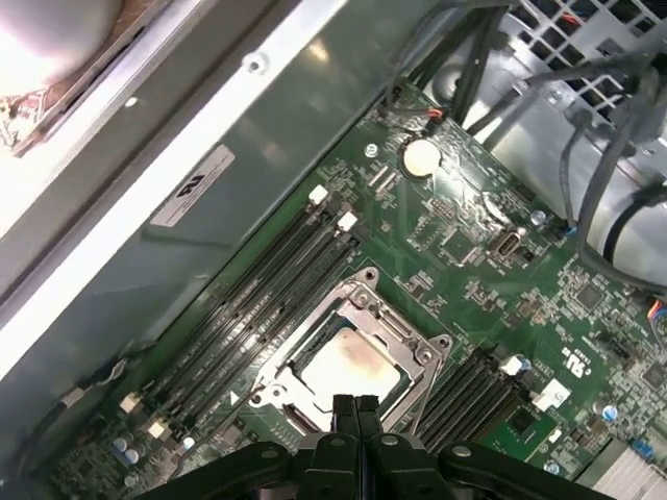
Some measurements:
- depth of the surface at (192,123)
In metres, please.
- 0.082 metres
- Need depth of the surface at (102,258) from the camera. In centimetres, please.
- 8.3 centimetres
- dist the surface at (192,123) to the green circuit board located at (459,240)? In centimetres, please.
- 18.0 centimetres
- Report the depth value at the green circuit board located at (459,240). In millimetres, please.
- 231 millimetres
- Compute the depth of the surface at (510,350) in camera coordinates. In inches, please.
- 9.1 inches
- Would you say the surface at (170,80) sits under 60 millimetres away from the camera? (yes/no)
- No
